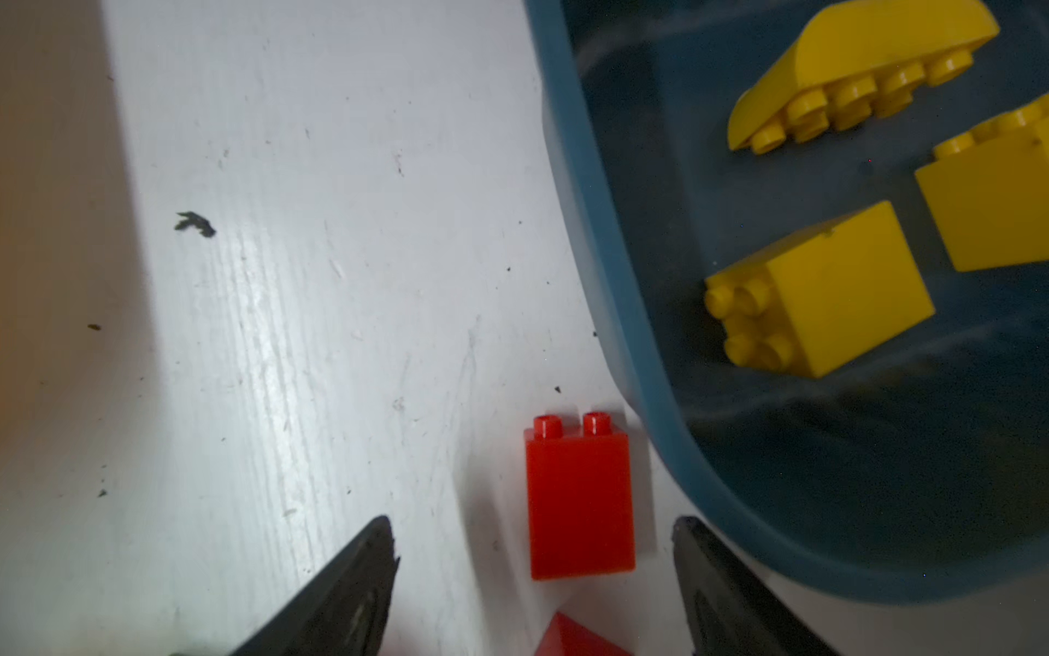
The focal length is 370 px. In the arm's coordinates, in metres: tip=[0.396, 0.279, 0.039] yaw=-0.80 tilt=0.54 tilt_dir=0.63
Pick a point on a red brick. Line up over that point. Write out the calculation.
Red brick: at (580, 498)
Where the gripper would land: (521, 504)
Offset right in the picture ≈ 0.019 m
Offset up in the picture ≈ 0.001 m
Picture right, in the arm's axes = (cos(yaw), sin(yaw)) = (cos(-0.80), sin(-0.80)) = (0.697, -0.717)
Picture up, in the arm's axes = (-sin(yaw), cos(yaw)) = (0.717, 0.697)
Move = offset right × picture right + offset up × picture up = 0.019 × (0.697, -0.717) + 0.001 × (0.717, 0.697) = (0.014, -0.013) m
New position = tip + move = (0.396, 0.279) + (0.014, -0.013) = (0.410, 0.266) m
Length of the move = √(0.014² + (-0.013)²) = 0.019 m
Lined up before moving (within 0.02 m)? 0.019 < 0.02, so yes
